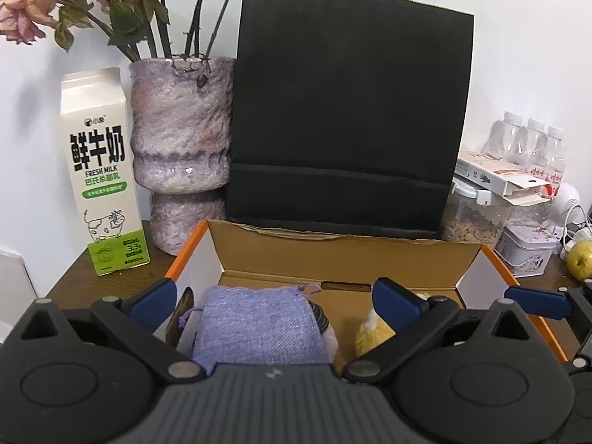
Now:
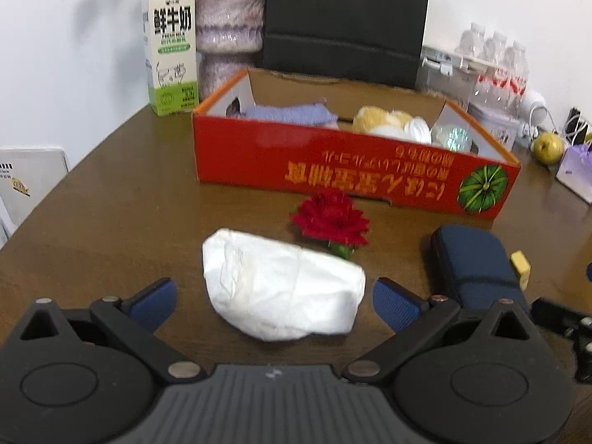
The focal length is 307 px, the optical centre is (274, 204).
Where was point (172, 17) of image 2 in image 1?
[96, 145]
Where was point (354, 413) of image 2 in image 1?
on the gripper
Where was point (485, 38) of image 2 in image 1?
[518, 128]
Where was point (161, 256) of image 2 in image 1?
out of view
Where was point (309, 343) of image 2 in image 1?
out of view
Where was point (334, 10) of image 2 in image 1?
[333, 122]
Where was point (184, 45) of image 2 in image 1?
[119, 184]
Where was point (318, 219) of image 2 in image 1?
out of view
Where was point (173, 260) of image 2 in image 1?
out of view
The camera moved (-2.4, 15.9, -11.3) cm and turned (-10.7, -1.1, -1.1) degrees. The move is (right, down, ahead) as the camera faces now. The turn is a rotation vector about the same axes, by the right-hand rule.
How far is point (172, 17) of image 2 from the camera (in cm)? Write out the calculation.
In image 1: (96, 145)
Lens distortion: too large to triangulate
Estimated depth ≈ 36.6 cm
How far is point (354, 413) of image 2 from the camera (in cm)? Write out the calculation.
In image 1: it moves with the camera, so can't triangulate
Estimated depth ≈ 4.5 cm
